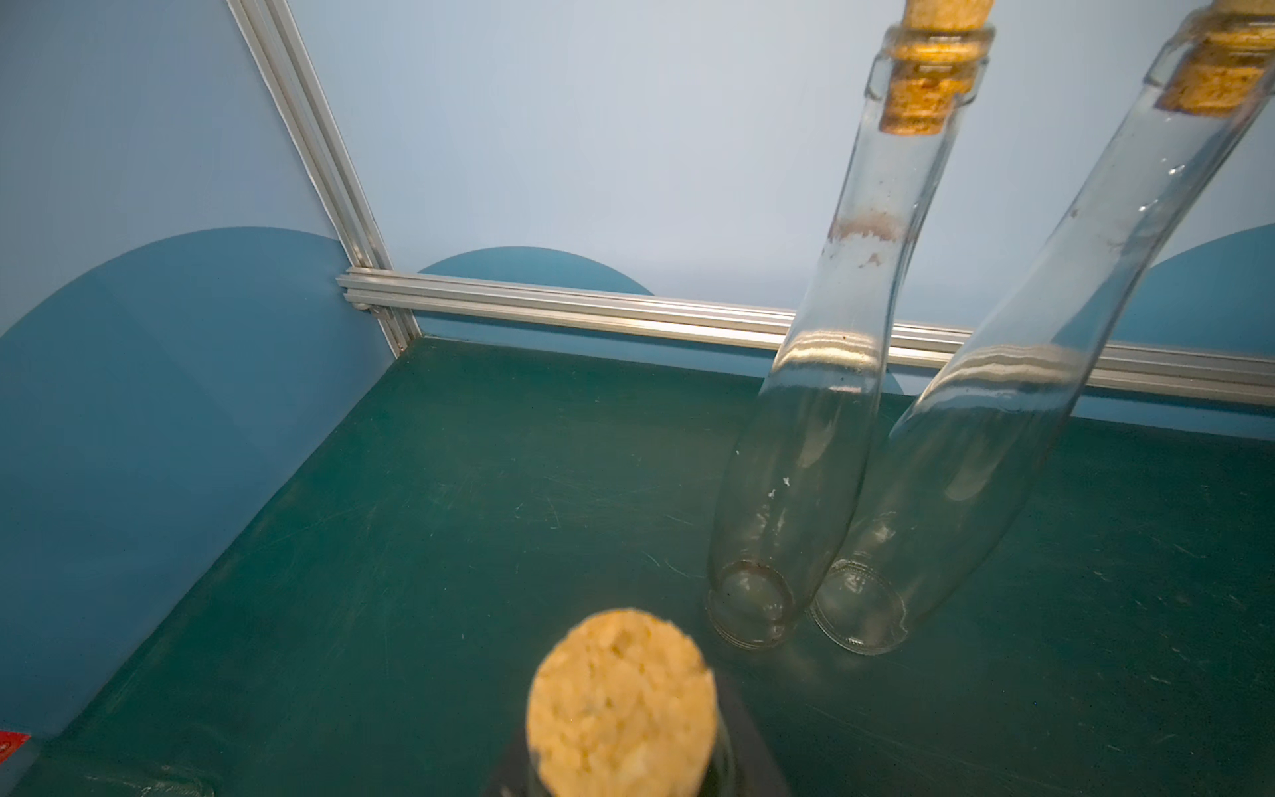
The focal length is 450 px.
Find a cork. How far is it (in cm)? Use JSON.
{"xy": [621, 704], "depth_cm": 7.2}
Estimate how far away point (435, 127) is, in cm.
44.5
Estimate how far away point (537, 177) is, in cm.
45.7
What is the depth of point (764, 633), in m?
0.30
